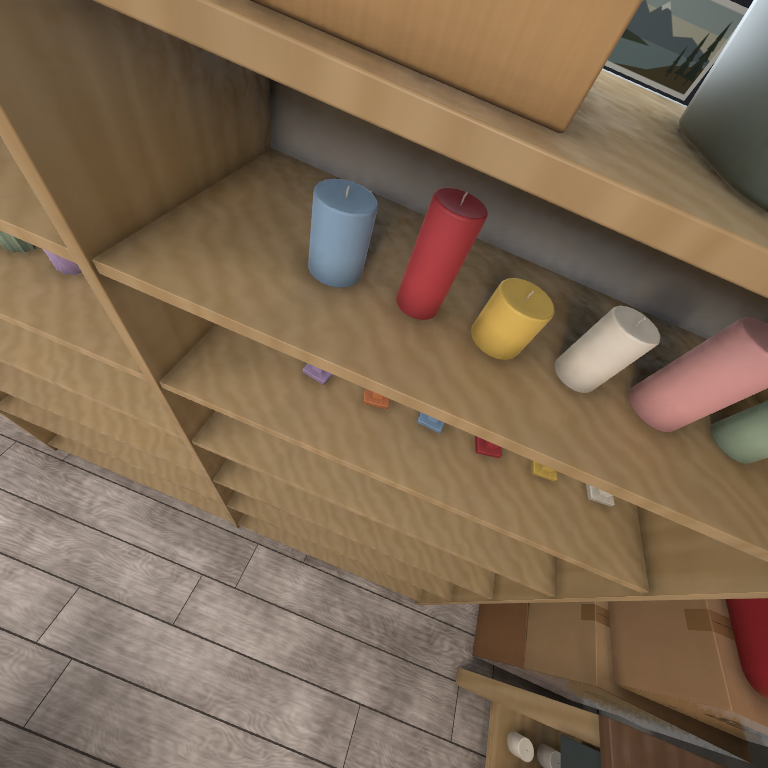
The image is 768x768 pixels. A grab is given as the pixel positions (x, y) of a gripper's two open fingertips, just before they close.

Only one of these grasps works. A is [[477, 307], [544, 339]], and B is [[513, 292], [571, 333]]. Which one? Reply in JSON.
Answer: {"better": "A", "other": "slips"}

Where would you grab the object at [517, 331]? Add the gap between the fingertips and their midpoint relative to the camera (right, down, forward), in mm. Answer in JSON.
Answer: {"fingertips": [[482, 296], [543, 338]], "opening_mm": 90, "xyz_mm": [159, -83, 409]}

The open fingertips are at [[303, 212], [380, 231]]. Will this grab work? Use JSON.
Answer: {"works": true}

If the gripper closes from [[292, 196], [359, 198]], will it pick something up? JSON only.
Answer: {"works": false, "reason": "slips"}

